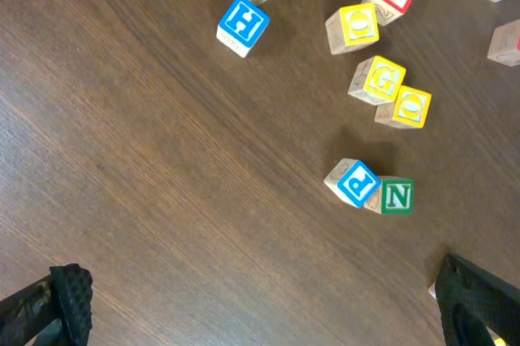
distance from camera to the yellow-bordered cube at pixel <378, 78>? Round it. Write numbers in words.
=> twenty-seven centimetres
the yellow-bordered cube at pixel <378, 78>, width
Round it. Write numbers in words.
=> four centimetres
